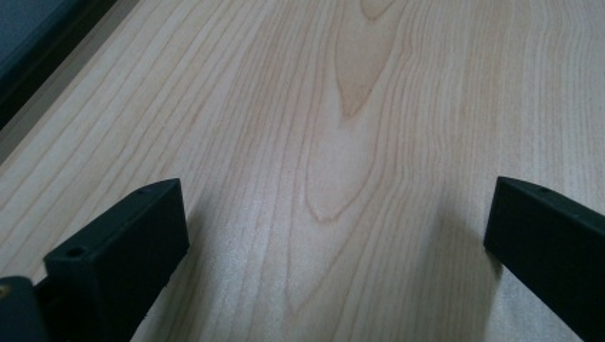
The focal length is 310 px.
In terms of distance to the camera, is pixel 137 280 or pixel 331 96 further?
pixel 331 96

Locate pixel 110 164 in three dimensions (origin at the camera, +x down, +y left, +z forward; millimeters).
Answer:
(-3, 71, 114)

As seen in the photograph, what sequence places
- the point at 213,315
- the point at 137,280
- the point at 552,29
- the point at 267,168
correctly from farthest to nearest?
1. the point at 552,29
2. the point at 267,168
3. the point at 213,315
4. the point at 137,280

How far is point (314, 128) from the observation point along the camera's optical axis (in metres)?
0.121

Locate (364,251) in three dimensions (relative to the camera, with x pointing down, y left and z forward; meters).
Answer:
(0.026, -0.020, 0.100)

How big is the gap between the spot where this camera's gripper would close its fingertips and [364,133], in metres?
0.028

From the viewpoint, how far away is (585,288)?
0.204ft

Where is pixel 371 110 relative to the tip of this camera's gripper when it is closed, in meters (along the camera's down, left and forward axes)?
(-0.032, -0.018, 0.012)

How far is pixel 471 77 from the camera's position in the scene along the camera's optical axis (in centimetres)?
13.3

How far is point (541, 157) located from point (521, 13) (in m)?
0.084

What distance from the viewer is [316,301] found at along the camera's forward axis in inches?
3.69

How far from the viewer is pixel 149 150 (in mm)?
117

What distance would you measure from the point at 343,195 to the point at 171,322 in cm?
6.4

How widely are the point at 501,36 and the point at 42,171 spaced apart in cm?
20.2

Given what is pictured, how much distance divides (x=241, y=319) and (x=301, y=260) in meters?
0.025

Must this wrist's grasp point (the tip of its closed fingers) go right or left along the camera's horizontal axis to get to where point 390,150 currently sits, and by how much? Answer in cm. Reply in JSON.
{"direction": "right", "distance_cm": 2.3}

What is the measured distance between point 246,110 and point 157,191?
0.192 ft

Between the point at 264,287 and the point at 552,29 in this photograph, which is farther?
the point at 552,29

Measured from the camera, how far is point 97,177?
0.111m

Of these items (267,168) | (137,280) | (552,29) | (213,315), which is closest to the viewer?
(137,280)

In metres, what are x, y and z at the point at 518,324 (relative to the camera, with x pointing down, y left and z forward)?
(0.041, -0.059, 0.083)

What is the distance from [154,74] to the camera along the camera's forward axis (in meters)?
0.134

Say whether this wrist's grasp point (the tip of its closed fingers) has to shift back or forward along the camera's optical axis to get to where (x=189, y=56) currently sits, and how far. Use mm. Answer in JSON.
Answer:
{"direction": "forward", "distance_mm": 25}

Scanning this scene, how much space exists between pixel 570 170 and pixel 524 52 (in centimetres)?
6.1

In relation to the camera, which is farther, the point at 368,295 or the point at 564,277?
the point at 368,295

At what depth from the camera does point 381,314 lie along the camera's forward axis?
0.092 m

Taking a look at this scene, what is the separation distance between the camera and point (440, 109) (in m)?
0.126
